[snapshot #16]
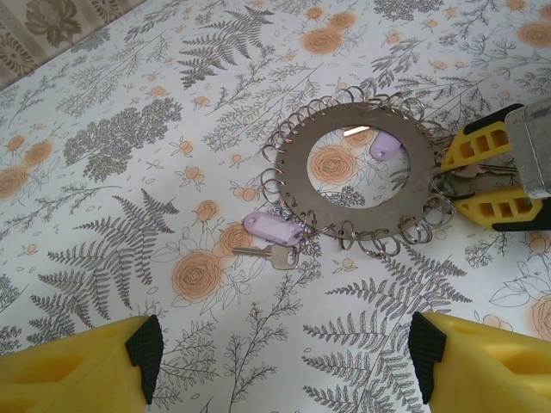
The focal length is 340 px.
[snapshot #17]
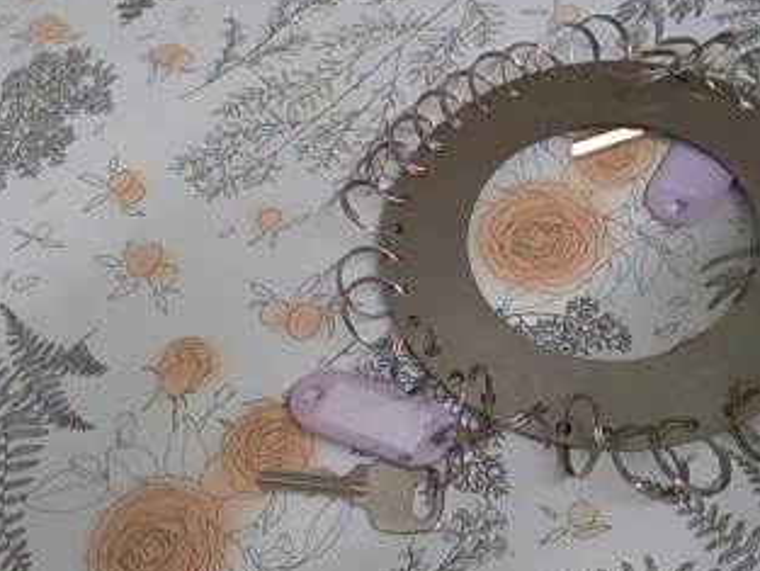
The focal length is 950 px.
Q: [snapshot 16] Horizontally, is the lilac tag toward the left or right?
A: right
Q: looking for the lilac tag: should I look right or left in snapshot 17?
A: right
